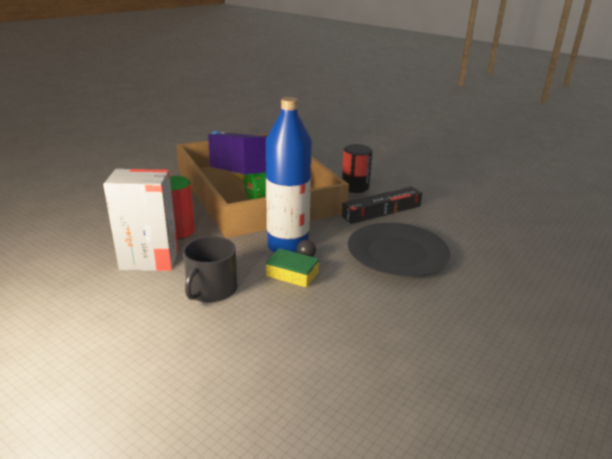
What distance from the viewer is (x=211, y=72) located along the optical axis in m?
2.456

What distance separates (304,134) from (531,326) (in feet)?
1.745

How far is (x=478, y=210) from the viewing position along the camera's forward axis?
4.187ft

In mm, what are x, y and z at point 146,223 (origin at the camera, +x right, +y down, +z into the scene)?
(-291, -11, 965)

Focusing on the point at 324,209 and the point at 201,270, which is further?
the point at 324,209

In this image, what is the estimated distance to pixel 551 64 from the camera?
2.116 m

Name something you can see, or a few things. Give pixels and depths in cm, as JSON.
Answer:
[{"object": "mug", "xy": [210, 275], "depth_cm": 90.4}, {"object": "block", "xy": [238, 152], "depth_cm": 118.5}, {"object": "plate", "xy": [399, 249], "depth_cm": 110.0}, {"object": "ball", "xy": [306, 248], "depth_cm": 103.8}]

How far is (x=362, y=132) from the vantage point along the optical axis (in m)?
1.770

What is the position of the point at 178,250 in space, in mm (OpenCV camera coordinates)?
(-260, 44, 1080)

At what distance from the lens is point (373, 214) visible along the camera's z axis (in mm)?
1218

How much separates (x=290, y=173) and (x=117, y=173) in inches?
12.32

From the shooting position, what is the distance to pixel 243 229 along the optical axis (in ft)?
3.734

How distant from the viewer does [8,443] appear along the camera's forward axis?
67.2cm

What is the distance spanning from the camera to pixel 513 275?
102.9 centimetres

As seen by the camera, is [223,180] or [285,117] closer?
[285,117]

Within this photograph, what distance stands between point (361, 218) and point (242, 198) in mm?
303

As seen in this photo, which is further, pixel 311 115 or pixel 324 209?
pixel 311 115

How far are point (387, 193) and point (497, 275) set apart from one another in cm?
34.6
